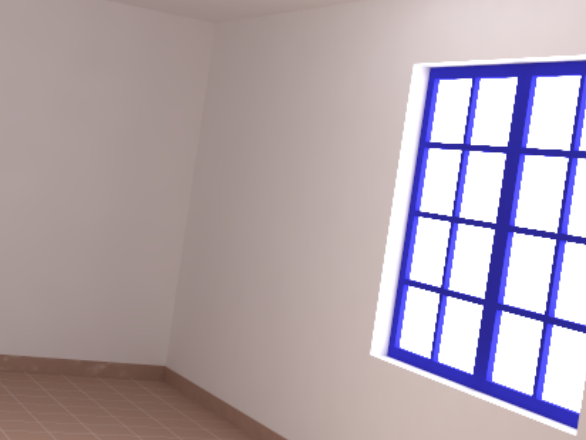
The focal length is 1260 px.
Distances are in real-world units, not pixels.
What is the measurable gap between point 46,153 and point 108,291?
1015 millimetres

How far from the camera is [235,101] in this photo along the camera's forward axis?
8.30 m

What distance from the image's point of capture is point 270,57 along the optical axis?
7831 mm

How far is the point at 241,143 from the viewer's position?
8.11m

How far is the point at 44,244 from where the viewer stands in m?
8.53

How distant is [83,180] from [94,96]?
0.56 m

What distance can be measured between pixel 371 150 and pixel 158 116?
2708 millimetres

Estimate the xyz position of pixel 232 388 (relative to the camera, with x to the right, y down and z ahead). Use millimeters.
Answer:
(-361, 1018, 7726)

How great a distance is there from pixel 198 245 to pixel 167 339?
76cm

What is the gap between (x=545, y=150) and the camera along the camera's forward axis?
5160mm

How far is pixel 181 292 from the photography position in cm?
880

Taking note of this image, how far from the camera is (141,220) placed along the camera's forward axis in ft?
28.7

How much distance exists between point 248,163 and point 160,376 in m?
1.84

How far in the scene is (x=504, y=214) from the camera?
538cm

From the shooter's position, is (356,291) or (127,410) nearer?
(356,291)

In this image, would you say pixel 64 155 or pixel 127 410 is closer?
pixel 127 410

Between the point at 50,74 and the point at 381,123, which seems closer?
the point at 381,123

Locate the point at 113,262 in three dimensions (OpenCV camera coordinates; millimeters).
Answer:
(-1205, 289, 8709)

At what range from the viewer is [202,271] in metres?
8.46

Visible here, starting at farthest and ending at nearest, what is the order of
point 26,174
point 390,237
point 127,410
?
1. point 26,174
2. point 127,410
3. point 390,237

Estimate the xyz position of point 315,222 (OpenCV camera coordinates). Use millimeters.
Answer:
(123, 16, 6933)

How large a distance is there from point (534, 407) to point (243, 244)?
318 centimetres

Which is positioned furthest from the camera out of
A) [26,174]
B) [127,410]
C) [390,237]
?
[26,174]
